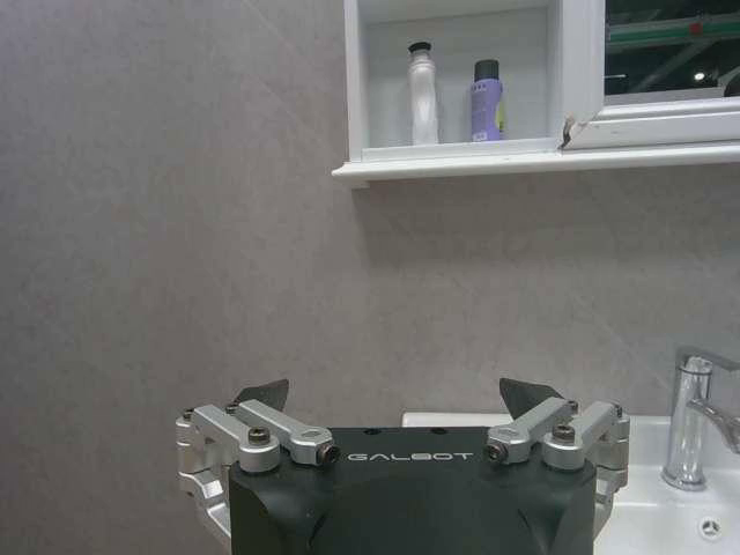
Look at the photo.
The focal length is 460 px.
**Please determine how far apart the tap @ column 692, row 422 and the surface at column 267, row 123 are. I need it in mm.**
Roughly 770 mm in a straight line.

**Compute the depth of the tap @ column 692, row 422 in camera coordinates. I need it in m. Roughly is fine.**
Estimated at 0.61 m.

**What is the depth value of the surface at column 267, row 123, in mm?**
I'd estimate 748 mm.

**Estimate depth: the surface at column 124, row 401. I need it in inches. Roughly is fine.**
The depth is 33 in.

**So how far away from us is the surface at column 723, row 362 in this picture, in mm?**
I'd estimate 567 mm.

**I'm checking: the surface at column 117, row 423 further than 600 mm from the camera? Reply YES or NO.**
YES

